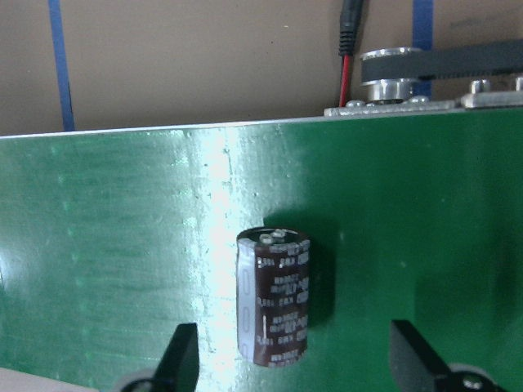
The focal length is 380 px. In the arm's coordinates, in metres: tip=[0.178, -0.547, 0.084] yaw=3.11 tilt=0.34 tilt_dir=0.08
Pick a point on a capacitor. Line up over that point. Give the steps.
Capacitor: at (273, 255)
Going straight down, the gripper lands at: (292, 335)
Offset right in the image ~ -0.004 m
Offset up in the image ~ 0.038 m
Image right, in the arm's axes = (cos(yaw), sin(yaw)) = (cos(3.11), sin(3.11)) = (-1.000, 0.032)
Image up, in the arm's axes = (-sin(yaw), cos(yaw)) = (-0.032, -1.000)
Move = offset right * image right + offset up * image up = -0.004 * (-1.000, 0.032) + 0.038 * (-0.032, -1.000) = (0.003, -0.038) m
Target = tip + move = (0.178, -0.547) + (0.003, -0.038) = (0.181, -0.585) m
Distance to move = sqrt(0.003**2 + (-0.038)**2) = 0.038 m
Lined up already (within 0.02 m)? 0.038 >= 0.02, so no
